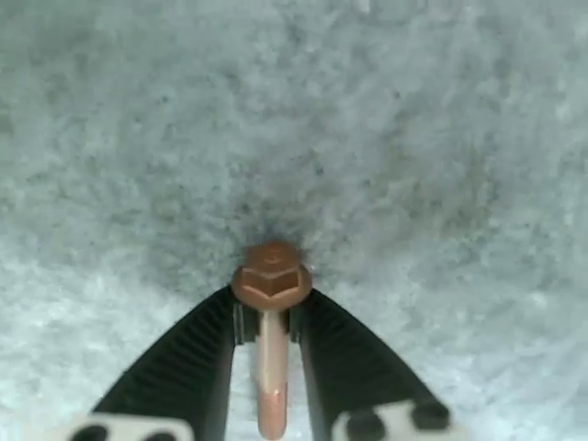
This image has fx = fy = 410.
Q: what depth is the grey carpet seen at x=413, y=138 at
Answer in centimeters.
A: 10.6 cm.
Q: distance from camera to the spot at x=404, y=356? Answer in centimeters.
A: 14.3 cm.
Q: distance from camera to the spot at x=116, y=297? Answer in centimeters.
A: 11.6 cm.
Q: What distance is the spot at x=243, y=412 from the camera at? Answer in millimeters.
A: 144 mm.
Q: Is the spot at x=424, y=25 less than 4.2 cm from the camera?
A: No.
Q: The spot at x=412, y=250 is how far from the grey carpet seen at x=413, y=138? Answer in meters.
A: 0.034 m.
